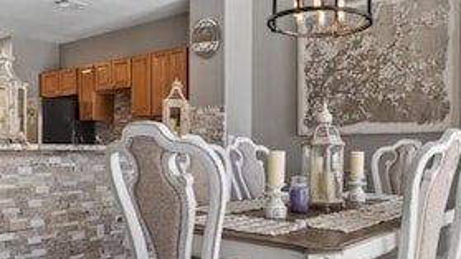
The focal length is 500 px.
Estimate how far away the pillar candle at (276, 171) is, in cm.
207.5
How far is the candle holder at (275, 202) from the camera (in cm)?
207.8
